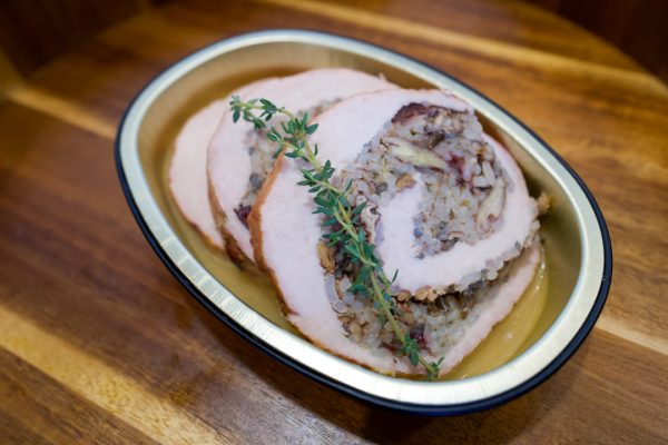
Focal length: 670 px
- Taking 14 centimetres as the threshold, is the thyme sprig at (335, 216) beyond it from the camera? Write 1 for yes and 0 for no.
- 1
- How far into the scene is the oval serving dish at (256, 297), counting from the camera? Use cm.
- 30.1 centimetres.
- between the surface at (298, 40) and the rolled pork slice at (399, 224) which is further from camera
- The more distant is the surface at (298, 40).
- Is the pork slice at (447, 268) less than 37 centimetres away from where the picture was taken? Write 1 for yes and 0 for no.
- 1
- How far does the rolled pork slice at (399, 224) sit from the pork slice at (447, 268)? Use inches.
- I get 1.0 inches.
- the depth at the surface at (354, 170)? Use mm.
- Somewhere near 276 millimetres.
